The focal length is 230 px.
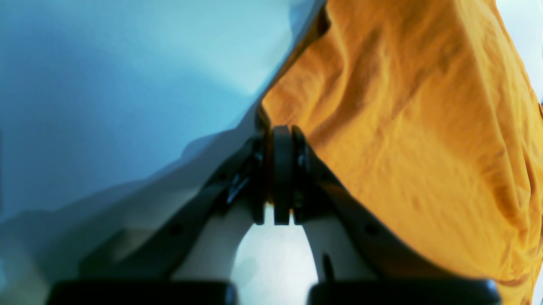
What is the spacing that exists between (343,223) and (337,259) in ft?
0.041

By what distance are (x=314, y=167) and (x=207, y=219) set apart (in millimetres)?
43

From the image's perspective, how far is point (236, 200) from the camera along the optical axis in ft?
0.265

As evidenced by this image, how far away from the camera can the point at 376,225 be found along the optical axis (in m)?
0.063

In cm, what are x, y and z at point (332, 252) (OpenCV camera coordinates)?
(1.7, 3.0, 7.1)

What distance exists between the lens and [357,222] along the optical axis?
0.209ft

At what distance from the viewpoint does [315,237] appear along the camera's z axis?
0.085 metres

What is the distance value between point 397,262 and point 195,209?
0.179ft

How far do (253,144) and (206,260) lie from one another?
5.0 centimetres

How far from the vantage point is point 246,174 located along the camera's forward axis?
8.6 centimetres

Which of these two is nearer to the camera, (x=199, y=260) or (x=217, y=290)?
(x=217, y=290)

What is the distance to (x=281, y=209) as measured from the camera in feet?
0.318

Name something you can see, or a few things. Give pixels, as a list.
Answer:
- cloth (403, 127)
- table (127, 84)

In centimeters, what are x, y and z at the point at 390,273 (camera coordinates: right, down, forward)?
(2.5, 2.6, 4.9)

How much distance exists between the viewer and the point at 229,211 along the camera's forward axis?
0.255 feet

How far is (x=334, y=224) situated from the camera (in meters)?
0.068
